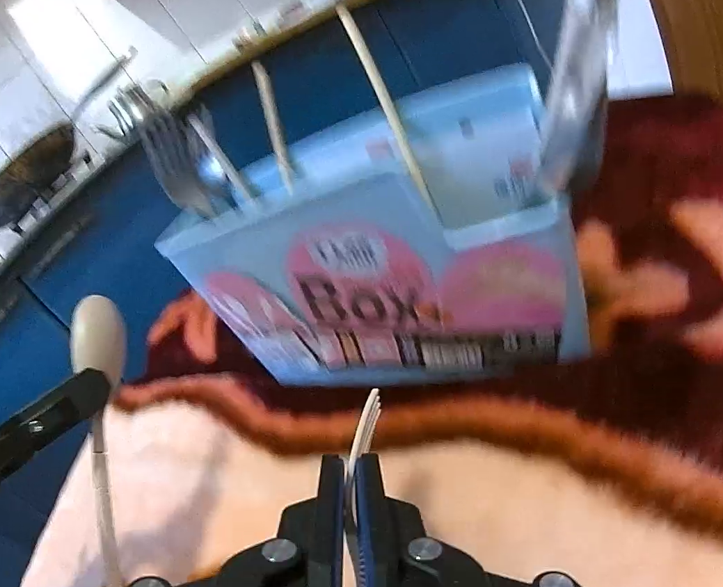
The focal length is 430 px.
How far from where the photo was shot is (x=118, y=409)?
333mm

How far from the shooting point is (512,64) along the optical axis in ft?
3.21

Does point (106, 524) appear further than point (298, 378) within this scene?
No

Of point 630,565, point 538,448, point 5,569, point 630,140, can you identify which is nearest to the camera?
point 630,565

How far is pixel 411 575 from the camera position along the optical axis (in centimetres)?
7.0

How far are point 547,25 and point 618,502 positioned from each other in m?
1.34

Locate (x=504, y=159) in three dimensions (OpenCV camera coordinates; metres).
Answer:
(0.063, -0.061, 0.177)

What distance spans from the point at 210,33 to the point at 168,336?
1.07m

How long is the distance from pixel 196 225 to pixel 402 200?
0.475ft

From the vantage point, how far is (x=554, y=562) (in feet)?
0.35

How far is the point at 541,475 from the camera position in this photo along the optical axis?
0.13 m

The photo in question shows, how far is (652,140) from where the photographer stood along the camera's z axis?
25.8 centimetres

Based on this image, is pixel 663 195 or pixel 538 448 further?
pixel 663 195

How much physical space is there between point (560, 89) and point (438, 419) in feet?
0.45

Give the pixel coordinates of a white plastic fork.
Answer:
(364,425)

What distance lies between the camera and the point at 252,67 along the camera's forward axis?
0.67m

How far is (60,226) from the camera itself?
0.58m

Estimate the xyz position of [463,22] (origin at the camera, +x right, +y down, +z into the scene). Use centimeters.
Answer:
(24.7, -66.7, 86.6)
